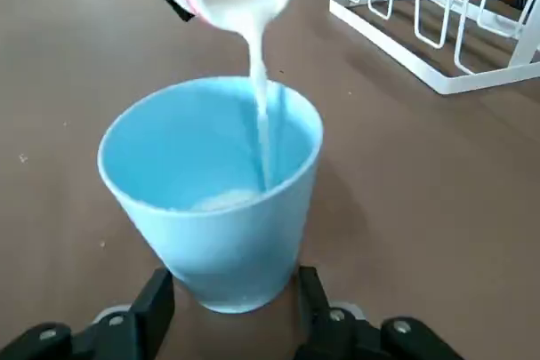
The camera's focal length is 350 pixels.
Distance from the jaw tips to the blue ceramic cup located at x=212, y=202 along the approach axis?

Approximately 0.9 in

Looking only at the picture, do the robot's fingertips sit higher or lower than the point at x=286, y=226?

Lower

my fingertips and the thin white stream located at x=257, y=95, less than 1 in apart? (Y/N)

N

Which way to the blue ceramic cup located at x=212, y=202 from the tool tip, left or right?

Left

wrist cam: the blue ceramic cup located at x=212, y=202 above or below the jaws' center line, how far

Up: 1.2 in

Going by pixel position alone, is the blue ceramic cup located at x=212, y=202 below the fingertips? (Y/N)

N

